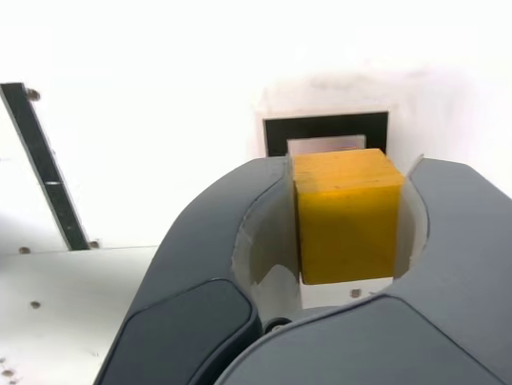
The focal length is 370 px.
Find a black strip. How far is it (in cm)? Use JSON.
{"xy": [16, 103], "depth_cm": 27.4}
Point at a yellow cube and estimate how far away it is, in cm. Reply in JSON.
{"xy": [359, 253], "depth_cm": 12.4}
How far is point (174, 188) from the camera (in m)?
0.311
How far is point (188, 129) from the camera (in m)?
0.288
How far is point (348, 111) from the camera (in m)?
0.285
